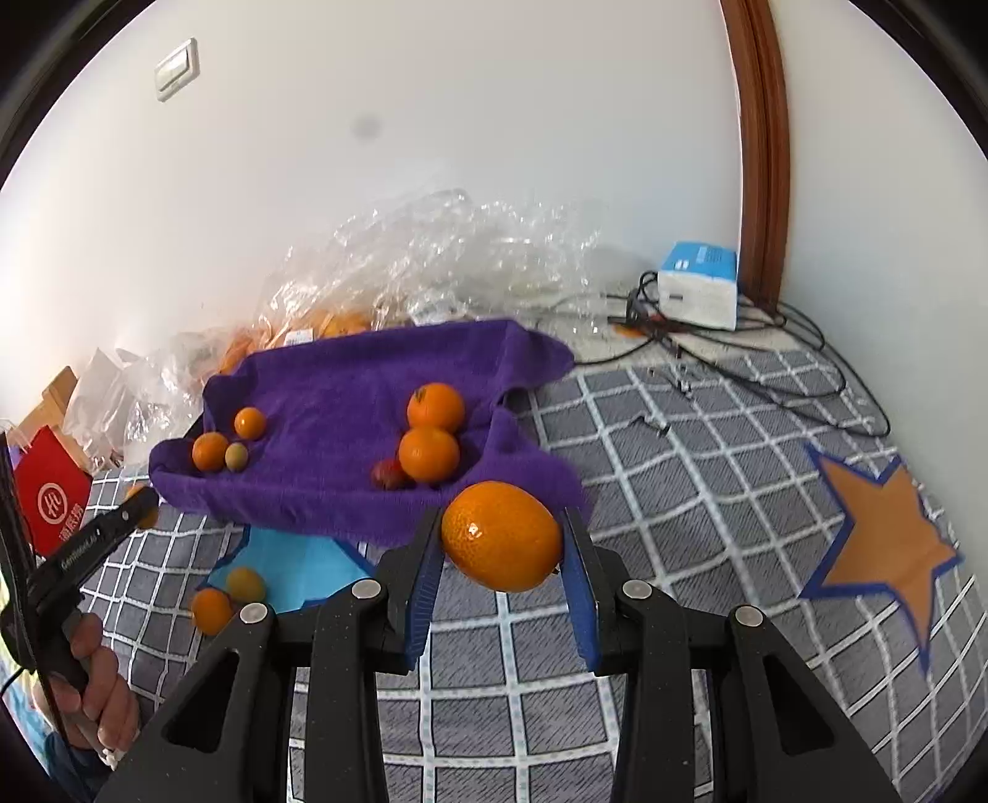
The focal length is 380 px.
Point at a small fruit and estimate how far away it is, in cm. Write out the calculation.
Position in the image: (427, 449)
Endpoints: (397, 455), (459, 455)
Size in the image = 459 - 397 = 62 px
Real size ≈ 4.0 cm
Distance from the camera = focal length × real size / size in the image = 380 × 4.0 / 62 = 24.5 cm
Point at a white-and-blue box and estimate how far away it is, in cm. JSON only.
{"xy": [698, 277], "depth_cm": 33.3}
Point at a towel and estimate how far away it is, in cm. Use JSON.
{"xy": [334, 399], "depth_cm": 34.2}
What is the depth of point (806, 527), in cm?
17.2
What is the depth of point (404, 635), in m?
0.067
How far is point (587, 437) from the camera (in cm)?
26.4
